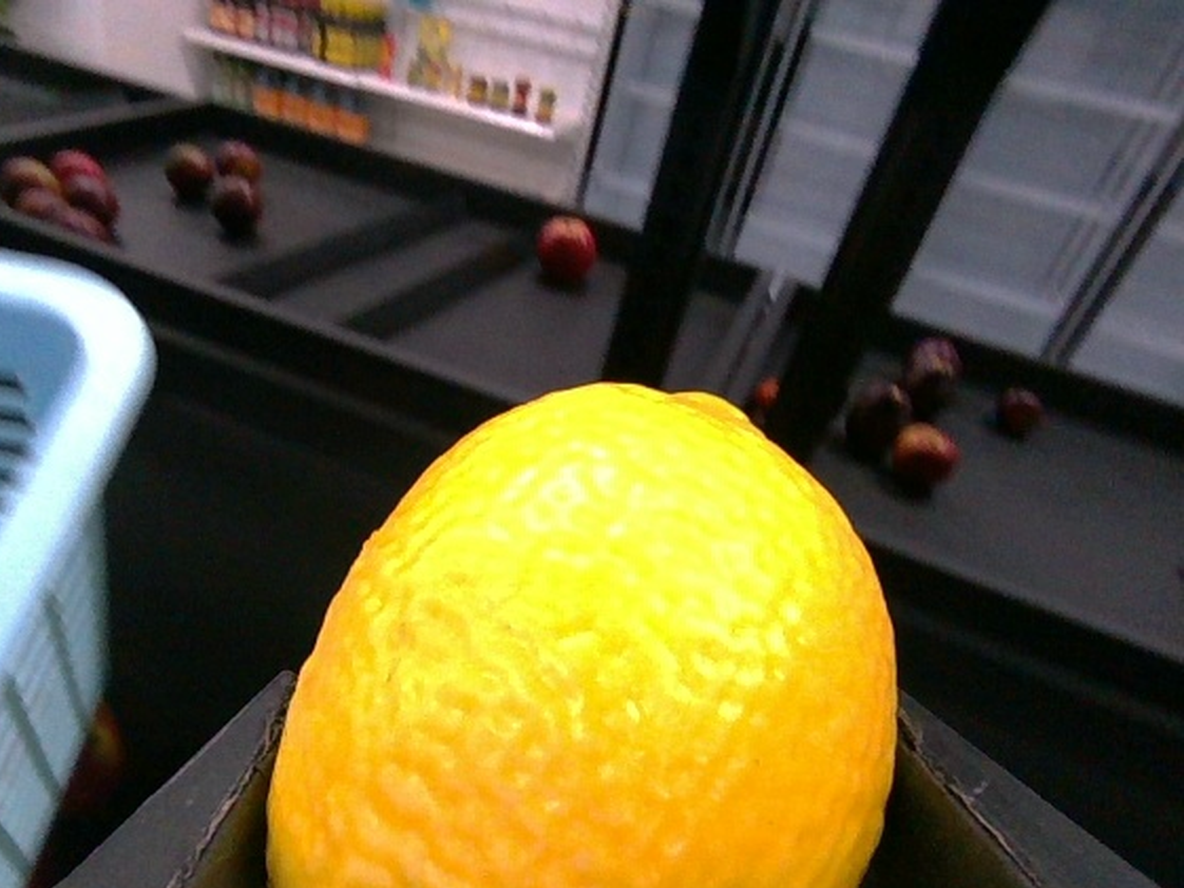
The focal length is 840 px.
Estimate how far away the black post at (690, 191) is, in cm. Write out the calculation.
Real size: about 5.1 cm
Edges: (655, 180), (715, 199)
Size in pixels = sqrt((715 - 655)^2 + (199 - 180)^2) = 63 px
Depth = focal length * real size / size in pixels = 840 * 5.1 / 63 = 68.0 cm
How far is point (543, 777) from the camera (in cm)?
6.4
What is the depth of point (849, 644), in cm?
7.5
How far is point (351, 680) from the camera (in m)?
0.072
